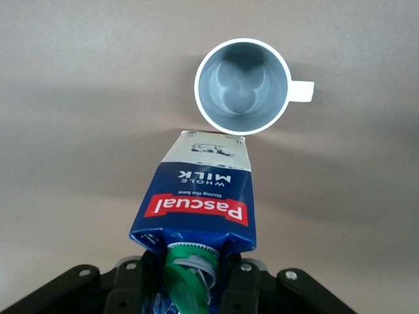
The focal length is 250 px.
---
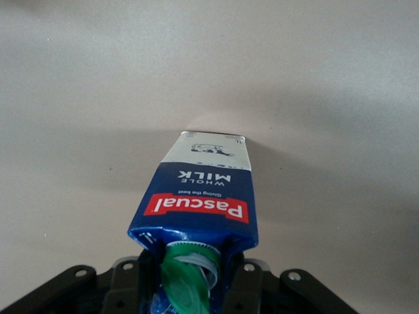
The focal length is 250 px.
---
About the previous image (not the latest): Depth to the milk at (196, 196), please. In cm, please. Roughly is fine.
14 cm
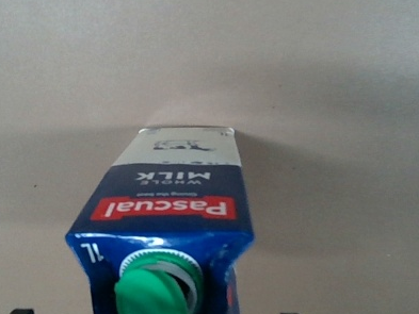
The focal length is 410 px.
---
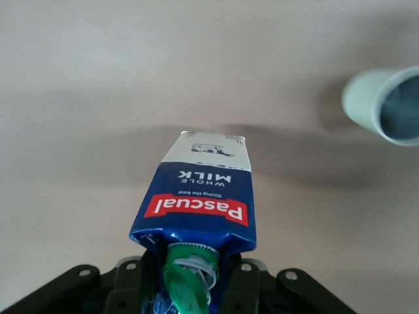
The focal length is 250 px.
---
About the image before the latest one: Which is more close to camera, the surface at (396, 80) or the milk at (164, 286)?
The milk at (164, 286)
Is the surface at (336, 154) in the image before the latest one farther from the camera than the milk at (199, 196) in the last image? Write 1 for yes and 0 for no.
1
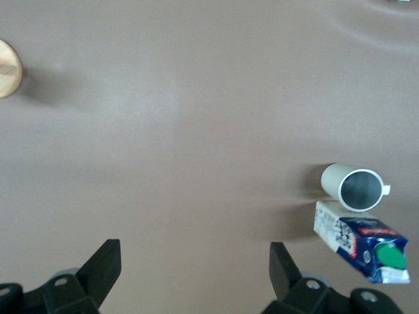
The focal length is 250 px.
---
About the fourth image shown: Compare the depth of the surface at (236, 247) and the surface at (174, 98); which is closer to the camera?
The surface at (236, 247)
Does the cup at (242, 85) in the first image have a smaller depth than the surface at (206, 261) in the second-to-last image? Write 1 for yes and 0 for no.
0
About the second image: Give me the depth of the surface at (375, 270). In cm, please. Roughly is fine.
35 cm
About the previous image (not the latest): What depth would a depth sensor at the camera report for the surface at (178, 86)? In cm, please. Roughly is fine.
38 cm
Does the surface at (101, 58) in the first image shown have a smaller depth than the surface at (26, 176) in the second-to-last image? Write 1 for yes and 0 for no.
1
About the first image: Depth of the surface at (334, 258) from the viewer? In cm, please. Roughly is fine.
37 cm
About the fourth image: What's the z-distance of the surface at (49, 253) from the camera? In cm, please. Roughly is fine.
52 cm
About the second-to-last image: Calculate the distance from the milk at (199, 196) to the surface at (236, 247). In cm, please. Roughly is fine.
4 cm
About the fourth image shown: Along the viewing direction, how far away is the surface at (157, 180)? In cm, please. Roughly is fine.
17 cm
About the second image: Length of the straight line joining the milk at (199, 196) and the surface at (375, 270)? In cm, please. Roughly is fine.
34 cm
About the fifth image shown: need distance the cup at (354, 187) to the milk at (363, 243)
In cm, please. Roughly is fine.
18 cm
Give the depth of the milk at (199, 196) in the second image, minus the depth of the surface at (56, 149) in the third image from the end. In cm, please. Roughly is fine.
-18 cm
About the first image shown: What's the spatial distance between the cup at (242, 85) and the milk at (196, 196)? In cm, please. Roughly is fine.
20 cm
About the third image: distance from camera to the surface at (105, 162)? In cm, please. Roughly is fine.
34 cm
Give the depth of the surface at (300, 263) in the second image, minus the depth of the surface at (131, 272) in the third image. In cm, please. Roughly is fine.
22 cm
